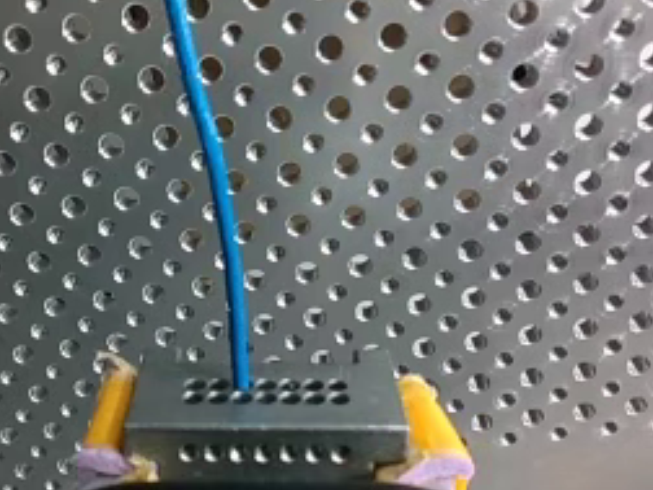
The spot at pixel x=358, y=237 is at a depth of 287 mm.
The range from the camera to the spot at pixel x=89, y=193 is 277 mm.
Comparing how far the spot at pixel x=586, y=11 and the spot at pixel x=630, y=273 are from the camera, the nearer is the spot at pixel x=586, y=11.
